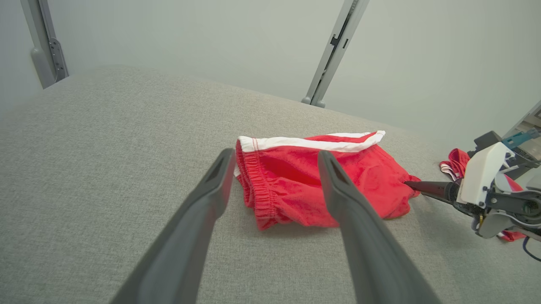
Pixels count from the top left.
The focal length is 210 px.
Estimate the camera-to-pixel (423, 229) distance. Somewhere near 0.289 meters.
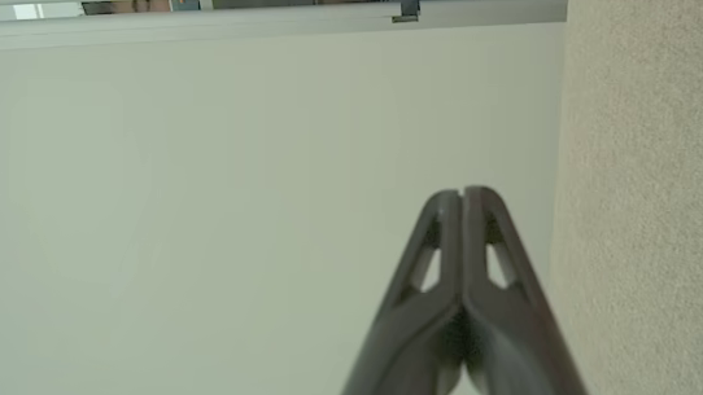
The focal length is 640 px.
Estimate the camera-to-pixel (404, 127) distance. Somewhere near 0.919 meters.
